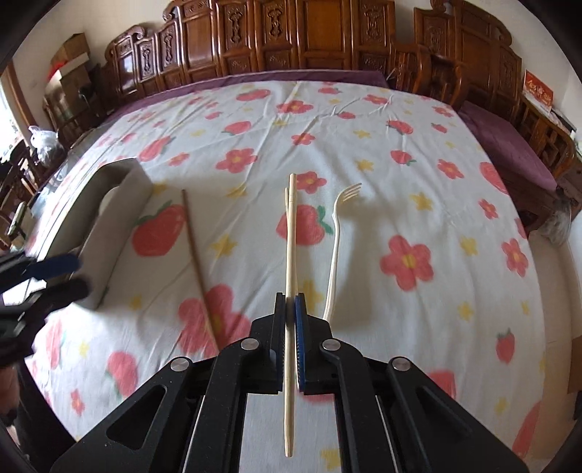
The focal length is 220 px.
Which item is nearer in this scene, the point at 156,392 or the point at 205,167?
the point at 156,392

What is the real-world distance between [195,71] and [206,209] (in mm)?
1310

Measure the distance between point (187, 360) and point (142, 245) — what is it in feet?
0.690

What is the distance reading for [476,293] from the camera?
158 millimetres

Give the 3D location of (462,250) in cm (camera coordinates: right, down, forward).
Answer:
(18.0, 0.5, 18.3)

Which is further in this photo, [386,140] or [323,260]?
[386,140]

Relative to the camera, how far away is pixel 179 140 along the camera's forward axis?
1.124ft

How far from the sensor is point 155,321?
174mm

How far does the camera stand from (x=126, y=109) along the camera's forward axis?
40.39 inches

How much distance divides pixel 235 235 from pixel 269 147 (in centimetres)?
14.8

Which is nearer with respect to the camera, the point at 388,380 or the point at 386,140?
the point at 388,380

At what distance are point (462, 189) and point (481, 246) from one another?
9.0 cm

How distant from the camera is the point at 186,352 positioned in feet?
0.520

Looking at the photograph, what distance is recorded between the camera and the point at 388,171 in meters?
0.249

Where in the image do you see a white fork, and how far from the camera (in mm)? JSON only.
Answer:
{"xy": [335, 251], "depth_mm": 195}

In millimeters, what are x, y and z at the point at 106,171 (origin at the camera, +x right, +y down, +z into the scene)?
(-293, -119, 255)

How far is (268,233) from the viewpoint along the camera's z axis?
214mm

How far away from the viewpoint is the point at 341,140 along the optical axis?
0.946 feet
